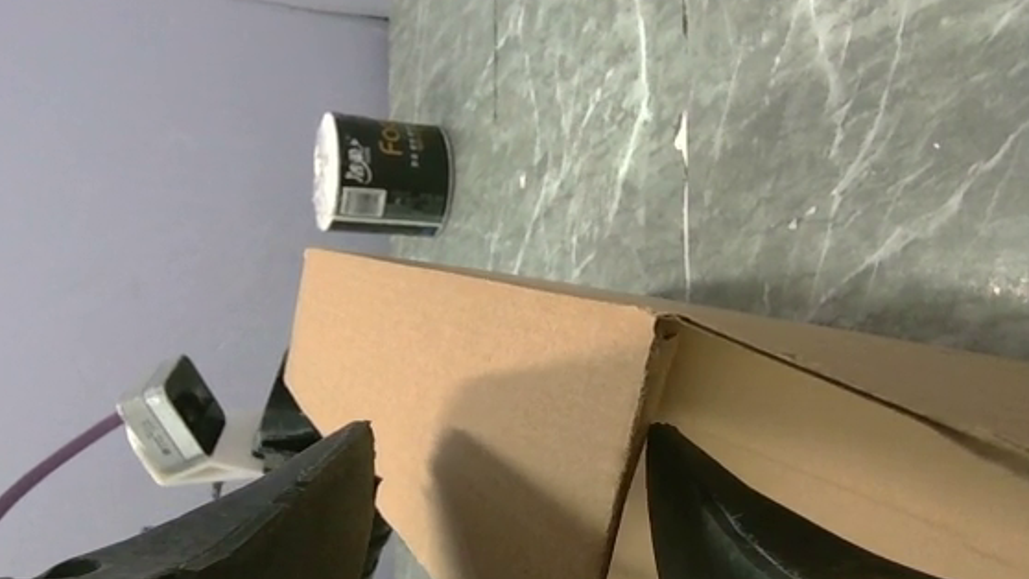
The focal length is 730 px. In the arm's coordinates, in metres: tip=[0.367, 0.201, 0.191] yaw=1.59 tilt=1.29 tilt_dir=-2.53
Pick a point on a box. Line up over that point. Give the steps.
Box: at (509, 393)
Spot straight below the gripper: (526, 441)
Gap right in the picture ≈ -0.009 m
Gap up in the picture ≈ 0.009 m
Picture right, in the arm's axes = (cos(yaw), sin(yaw)) = (cos(1.59), sin(1.59)) = (-0.019, 1.000)
Picture up, in the arm's axes = (-sin(yaw), cos(yaw)) = (-1.000, -0.019)
Move = gap right × picture right + gap up × picture up = -0.009 × (-0.019, 1.000) + 0.009 × (-1.000, -0.019) = (-0.009, -0.009) m
Goal = tip + move = (0.367, 0.201) + (-0.009, -0.009) = (0.358, 0.192) m
Length of the move = √((-0.009)² + (-0.009)²) = 0.013 m
Lined up to begin with (within 0.02 m)? 0.013 < 0.02, so yes
